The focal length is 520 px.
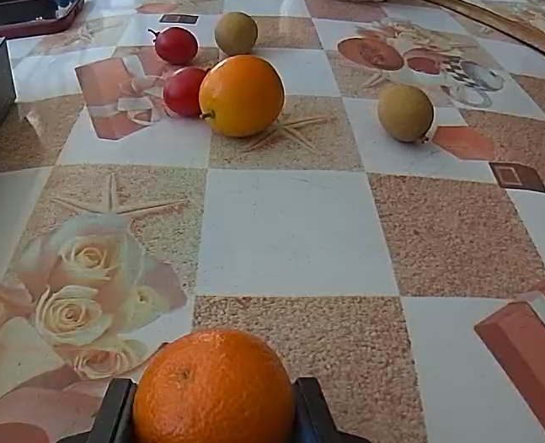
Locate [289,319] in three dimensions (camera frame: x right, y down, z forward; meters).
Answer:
(0.005, 0.028, 0.149)

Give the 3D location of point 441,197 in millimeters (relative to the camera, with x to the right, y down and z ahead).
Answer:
(68, -10, 200)

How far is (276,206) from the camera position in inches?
7.37

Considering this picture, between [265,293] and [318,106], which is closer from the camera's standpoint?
[265,293]

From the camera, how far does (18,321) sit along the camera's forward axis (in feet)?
0.455

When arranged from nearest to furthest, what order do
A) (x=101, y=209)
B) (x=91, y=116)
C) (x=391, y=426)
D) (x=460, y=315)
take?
(x=391, y=426) < (x=460, y=315) < (x=101, y=209) < (x=91, y=116)

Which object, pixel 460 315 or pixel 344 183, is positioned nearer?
pixel 460 315

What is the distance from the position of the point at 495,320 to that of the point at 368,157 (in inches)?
3.58

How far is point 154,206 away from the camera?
0.183m

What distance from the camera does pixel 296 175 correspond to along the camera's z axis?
203 mm

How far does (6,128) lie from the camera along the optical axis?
225 mm

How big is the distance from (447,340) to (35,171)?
0.168m

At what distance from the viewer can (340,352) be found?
141 millimetres

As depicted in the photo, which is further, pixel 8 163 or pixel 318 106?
pixel 318 106

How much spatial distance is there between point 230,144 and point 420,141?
8.8 centimetres

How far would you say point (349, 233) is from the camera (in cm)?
17.9

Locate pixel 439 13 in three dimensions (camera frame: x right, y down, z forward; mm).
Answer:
(145, -177, 402)

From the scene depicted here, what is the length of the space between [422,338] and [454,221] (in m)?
0.061

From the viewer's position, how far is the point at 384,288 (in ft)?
0.526

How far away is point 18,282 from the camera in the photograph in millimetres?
151

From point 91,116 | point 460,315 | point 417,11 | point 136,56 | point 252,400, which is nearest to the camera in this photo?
point 252,400

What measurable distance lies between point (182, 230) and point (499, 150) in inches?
6.17

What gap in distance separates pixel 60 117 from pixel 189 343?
169mm
